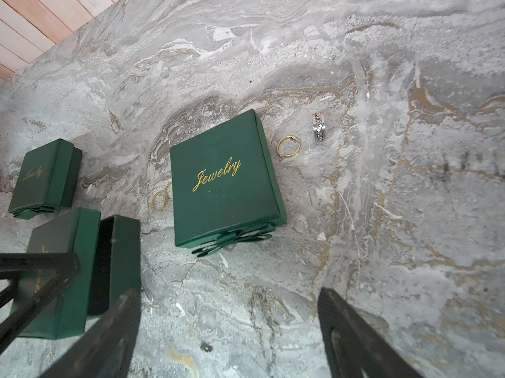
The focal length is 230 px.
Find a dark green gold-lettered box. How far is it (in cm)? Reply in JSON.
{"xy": [228, 201], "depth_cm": 16.8}
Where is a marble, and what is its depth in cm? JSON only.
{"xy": [424, 198], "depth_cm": 14.7}
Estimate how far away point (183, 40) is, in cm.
31.7
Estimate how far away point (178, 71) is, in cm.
30.0
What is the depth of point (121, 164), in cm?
29.0
